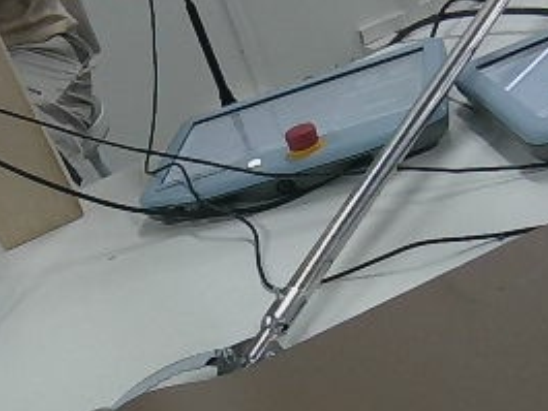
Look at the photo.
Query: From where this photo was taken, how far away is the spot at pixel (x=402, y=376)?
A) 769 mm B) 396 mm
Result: B) 396 mm
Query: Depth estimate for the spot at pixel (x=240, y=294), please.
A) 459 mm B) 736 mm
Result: B) 736 mm
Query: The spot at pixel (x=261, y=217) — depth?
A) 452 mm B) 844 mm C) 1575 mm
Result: B) 844 mm
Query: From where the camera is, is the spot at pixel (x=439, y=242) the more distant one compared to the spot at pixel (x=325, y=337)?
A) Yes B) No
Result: A) Yes
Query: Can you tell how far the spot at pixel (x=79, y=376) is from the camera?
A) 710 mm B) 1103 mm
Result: A) 710 mm
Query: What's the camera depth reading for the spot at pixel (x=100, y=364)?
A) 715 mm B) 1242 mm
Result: A) 715 mm
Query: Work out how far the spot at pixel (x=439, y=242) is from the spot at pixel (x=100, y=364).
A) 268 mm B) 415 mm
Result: A) 268 mm
